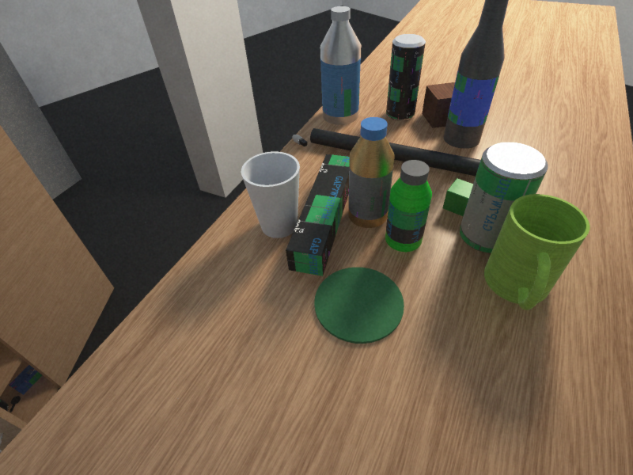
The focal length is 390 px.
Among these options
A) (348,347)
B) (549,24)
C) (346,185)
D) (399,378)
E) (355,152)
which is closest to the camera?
(399,378)

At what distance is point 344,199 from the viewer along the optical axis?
1.780 feet

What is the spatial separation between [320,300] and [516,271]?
20.9 cm

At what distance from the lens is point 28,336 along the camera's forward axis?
112.2 cm

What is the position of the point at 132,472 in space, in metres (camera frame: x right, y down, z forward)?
(-0.157, 0.201, 0.332)

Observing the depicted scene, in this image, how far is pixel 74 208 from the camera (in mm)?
1896

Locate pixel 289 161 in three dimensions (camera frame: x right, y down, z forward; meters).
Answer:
(-0.034, -0.096, 0.487)

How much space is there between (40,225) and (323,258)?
1.098 m

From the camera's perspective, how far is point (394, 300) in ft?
1.432

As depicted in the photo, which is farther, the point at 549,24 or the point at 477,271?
the point at 549,24

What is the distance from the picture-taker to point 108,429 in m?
0.357

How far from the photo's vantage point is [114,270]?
1607 millimetres

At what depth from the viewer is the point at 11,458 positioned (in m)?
0.344

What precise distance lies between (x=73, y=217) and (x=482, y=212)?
1948mm

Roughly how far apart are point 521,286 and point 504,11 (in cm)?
36.5

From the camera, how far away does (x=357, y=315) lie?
16.73 inches

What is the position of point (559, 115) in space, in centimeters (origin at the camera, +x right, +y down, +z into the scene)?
(43.7, -21.9, 69.9)

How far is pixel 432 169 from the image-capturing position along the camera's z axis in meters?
0.608

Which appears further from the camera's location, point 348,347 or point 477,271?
point 477,271

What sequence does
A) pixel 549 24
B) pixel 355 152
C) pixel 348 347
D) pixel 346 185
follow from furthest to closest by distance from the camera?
pixel 549 24 → pixel 346 185 → pixel 355 152 → pixel 348 347

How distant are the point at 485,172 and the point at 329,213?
185mm

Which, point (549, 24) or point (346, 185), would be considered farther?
point (549, 24)

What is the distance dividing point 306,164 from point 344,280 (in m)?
0.247
